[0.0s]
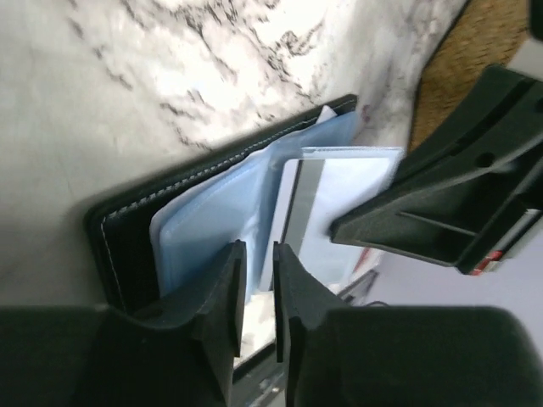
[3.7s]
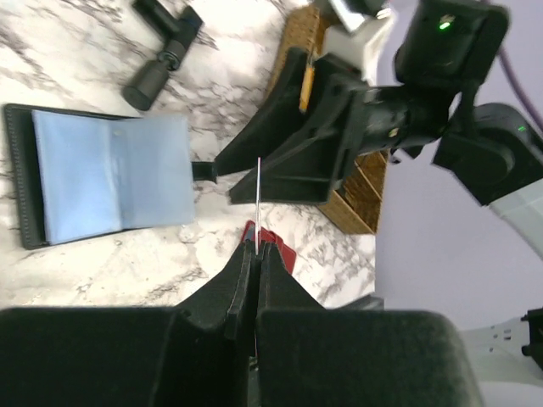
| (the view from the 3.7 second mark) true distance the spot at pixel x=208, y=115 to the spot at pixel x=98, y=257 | 7.7 inches |
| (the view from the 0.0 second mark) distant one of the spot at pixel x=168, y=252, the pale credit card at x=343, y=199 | The pale credit card at x=343, y=199 |
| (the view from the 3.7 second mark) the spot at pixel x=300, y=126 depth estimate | 11.6 inches |
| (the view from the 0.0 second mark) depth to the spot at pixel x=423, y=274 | 30.4 inches |
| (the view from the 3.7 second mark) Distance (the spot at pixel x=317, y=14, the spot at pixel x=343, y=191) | 12.3 inches |
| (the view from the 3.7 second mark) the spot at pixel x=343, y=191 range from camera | 25.5 inches |
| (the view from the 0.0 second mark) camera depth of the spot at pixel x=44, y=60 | 2.5 inches |
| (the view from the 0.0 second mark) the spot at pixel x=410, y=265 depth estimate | 30.9 inches |
